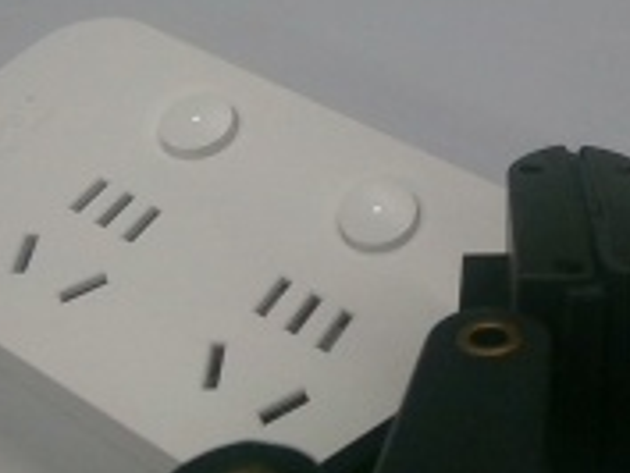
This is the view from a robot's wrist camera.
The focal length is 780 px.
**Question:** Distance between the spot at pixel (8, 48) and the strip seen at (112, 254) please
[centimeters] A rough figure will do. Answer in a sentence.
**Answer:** From the spot at pixel (8, 48) to the strip seen at (112, 254) it is 11cm.

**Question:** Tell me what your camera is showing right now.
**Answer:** A white power strip with two round buttons and two sets of socket slots lies on a pale surface, with black gripper parts in the lower right.

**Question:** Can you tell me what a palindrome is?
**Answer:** A palindrome is a word or phrase that reads the same forwards and backwards, such as 'level'.

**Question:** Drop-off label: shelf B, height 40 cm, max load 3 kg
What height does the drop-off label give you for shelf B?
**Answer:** The label gives a height of 40 cm for shelf B.

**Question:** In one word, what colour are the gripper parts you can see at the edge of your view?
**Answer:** Black

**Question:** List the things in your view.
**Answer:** A white power strip and black gripper parts

